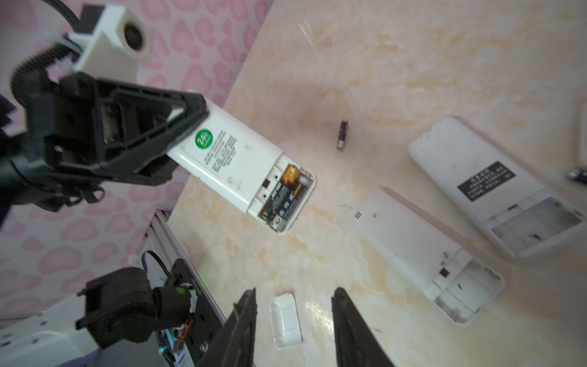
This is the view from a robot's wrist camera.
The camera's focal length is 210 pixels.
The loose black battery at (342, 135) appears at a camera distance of 295 mm.
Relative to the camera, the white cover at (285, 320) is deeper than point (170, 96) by 107 mm.
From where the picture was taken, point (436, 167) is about 207 mm away.
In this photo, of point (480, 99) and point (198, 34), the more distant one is point (198, 34).
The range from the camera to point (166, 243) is 511 mm.
